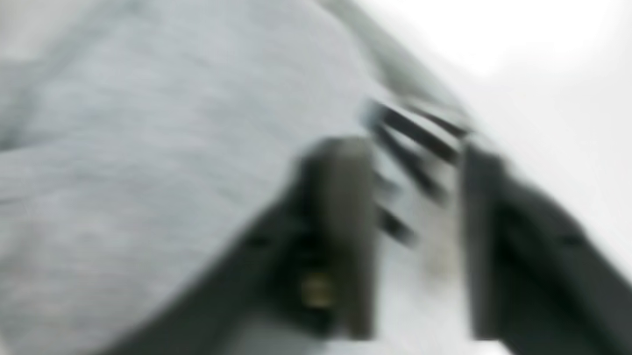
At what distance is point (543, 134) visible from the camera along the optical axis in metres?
0.192

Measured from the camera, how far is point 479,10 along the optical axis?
21.1cm

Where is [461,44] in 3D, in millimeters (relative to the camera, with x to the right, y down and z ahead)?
(66, -61, 212)

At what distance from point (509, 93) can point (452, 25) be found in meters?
0.042

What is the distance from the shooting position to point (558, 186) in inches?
7.32

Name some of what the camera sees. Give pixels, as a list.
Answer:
- t-shirt [143, 168]

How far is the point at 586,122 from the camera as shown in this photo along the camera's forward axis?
18.6cm

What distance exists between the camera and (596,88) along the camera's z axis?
0.187 meters

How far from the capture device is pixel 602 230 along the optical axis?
0.177m

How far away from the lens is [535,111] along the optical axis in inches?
7.68

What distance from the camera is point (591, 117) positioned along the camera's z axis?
18.6 cm

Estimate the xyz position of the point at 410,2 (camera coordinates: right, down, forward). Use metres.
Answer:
(0.045, -0.082, 0.225)
